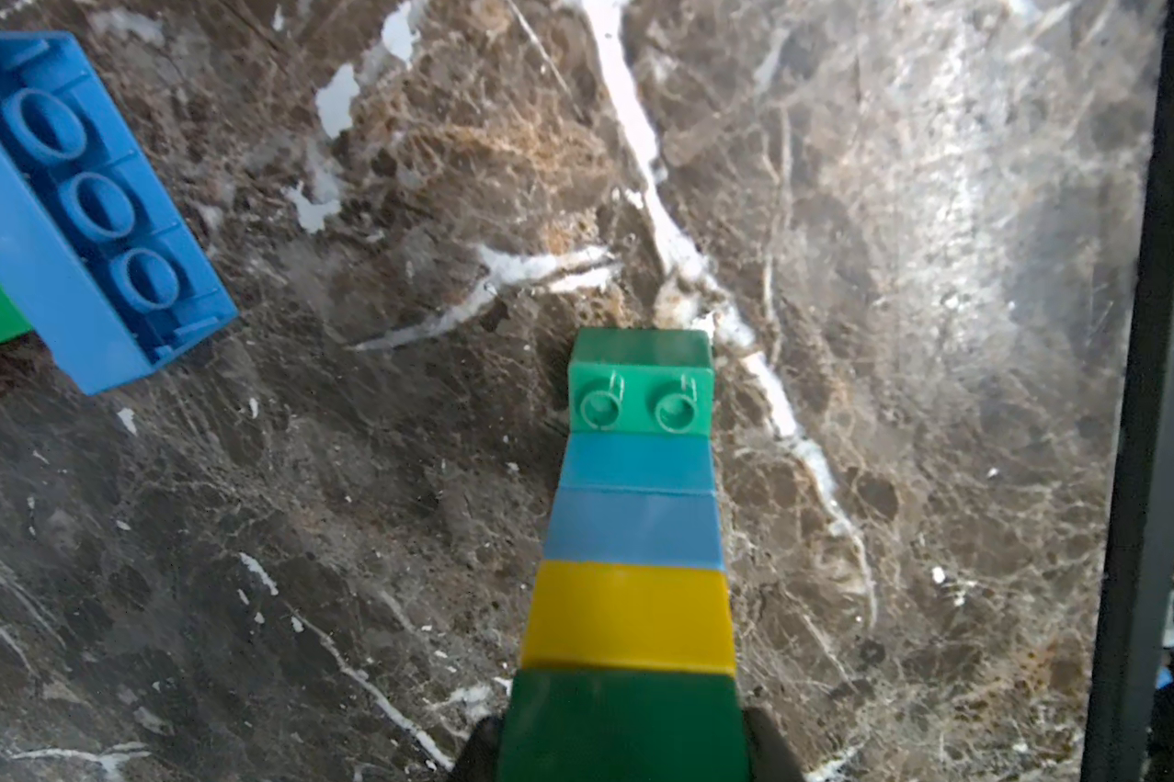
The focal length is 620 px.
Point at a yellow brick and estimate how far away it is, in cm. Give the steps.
Pixel: (614, 617)
Opposite edges: (530, 613), (730, 622)
Apparent span = sqrt((730 - 530)^2 + (622 - 613)^2) = 200 px
Physical span ≈ 3.1 cm
Depth = focal length * physical span / apparent span = 620 * 3.1 / 200 = 9.6 cm
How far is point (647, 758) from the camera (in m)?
0.08
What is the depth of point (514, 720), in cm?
8.3
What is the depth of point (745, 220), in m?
0.14
